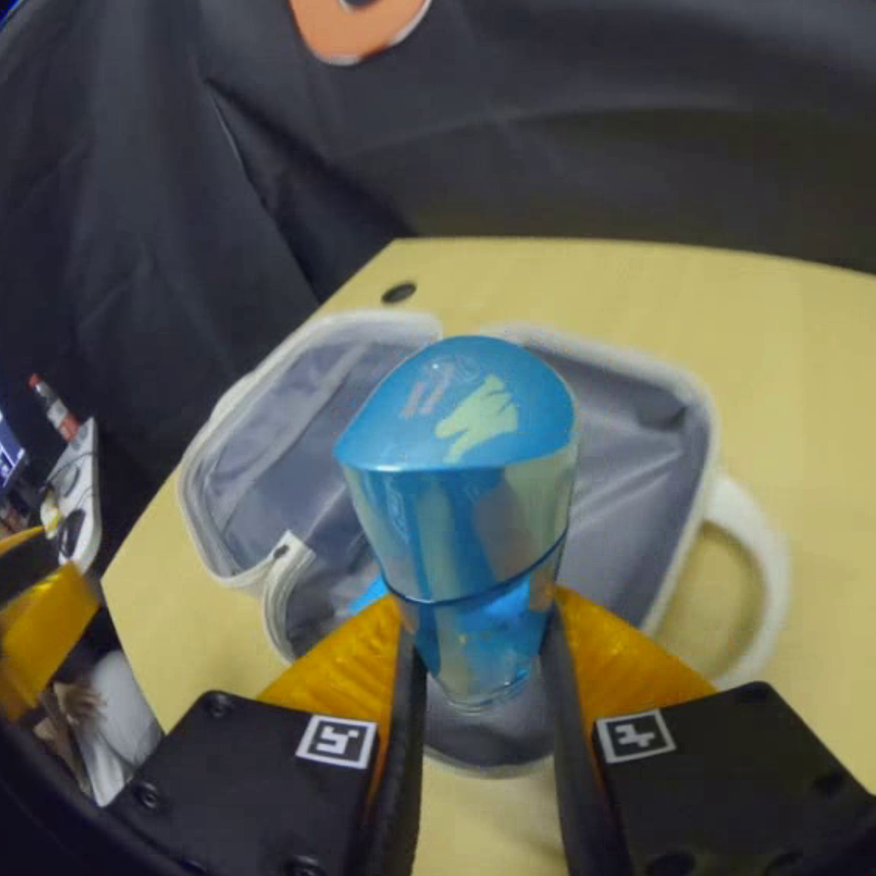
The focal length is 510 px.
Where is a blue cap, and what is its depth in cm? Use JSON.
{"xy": [455, 449], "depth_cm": 7.2}
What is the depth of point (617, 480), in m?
0.333
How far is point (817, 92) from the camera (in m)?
0.320
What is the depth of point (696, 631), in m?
0.258
